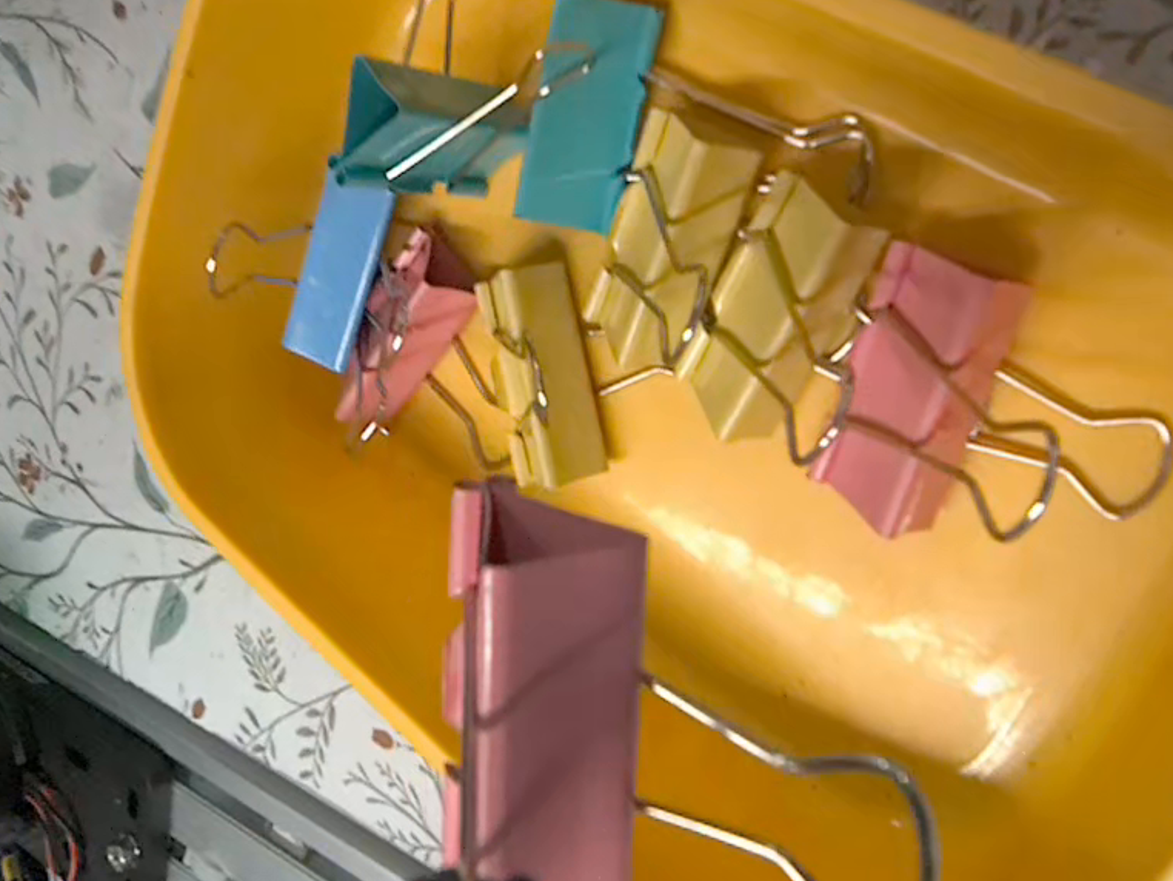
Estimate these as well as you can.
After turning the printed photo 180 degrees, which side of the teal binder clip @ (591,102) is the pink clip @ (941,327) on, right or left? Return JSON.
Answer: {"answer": "left"}
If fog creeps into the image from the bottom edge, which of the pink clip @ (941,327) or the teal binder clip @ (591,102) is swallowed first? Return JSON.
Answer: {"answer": "the pink clip"}
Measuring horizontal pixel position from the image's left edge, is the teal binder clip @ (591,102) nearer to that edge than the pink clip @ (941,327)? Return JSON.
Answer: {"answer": "yes"}
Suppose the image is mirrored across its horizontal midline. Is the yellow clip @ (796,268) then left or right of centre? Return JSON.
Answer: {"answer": "right"}
